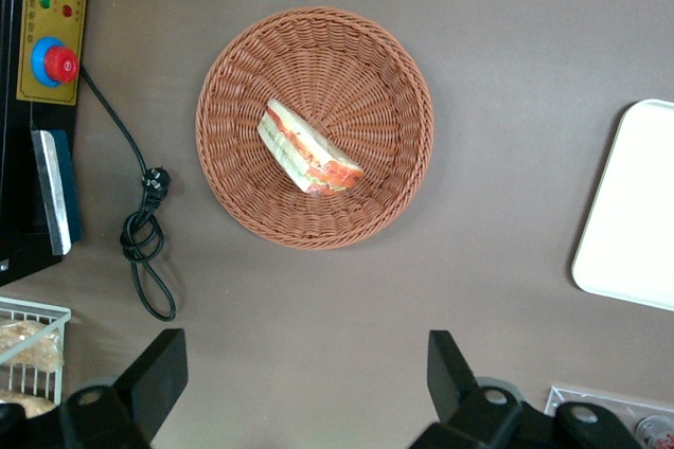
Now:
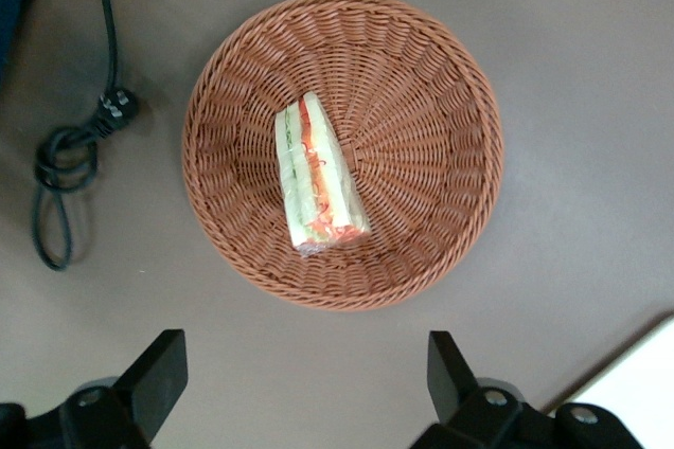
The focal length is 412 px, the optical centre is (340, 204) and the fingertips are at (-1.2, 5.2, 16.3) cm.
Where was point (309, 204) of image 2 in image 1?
[301, 162]
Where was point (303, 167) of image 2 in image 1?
[287, 144]
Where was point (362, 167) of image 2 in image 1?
[332, 130]
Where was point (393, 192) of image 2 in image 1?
[362, 135]
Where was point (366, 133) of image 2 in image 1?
[322, 106]
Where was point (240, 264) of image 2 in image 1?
[285, 239]
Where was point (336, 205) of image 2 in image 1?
[317, 152]
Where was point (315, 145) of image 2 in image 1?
[288, 127]
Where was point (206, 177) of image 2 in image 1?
[233, 193]
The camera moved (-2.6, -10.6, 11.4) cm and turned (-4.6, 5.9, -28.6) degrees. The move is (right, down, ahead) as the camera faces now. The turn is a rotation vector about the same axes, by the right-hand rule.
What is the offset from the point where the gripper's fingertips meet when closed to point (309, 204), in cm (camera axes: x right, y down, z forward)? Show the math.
In image 1: (301, 162)
Lens distortion: small
Corrected for the turn = (301, 162) rotated by (4.6, -5.9, 28.6) degrees = (293, 104)
Parallax in y = 104 - 204 = -100 px
Pixels from centre = 104 - 204 = -100 px
Depth = (focal length · move down - pixels from centre · move ahead) / parallax = (412 · (-10.6) - (-100) · 11.4) / (-100) = (-4367.2 - (-1140)) / (-100) = -3227.2 / (-100) = 32.3 cm
Right of the camera = (x - centre x) · depth / focal length = (309 - 340) · 32.3 / 412 = -2.4 cm
Down from the camera = (y - centre y) · depth / focal length = (204 - 204) · 32.3 / 412 = 0.0 cm
From the fingertips = (right, down, depth) - fingertips = (-2.4, 0.0, 32.3) - (-1.2, 5.2, 16.3) = (-1.2, -5.2, 16.0) cm
Between the fingers? no
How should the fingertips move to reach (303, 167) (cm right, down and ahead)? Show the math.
In image 1: (287, 144)
Lens distortion: small
Corrected for the turn = (287, 144) rotated by (4.6, -5.9, 28.6) degrees = (289, 81)
Parallax in y = 81 - 167 = -86 px
Pixels from centre = 81 - 204 = -123 px
Depth = (focal length · move down - pixels from centre · move ahead) / parallax = (412 · (-10.6) - (-123) · 11.4) / (-86) = (-4367.2 - (-1402.2)) / (-86) = -2965 / (-86) = 34.5 cm
Right of the camera = (x - centre x) · depth / focal length = (303 - 340) · 34.5 / 412 = -3.1 cm
Down from the camera = (y - centre y) · depth / focal length = (167 - 204) · 34.5 / 412 = -3.1 cm
From the fingertips = (right, down, depth) - fingertips = (-3.1, -3.1, 34.5) - (-1.2, 5.2, 16.3) = (-1.9, -8.3, 18.2) cm
Between the fingers? no
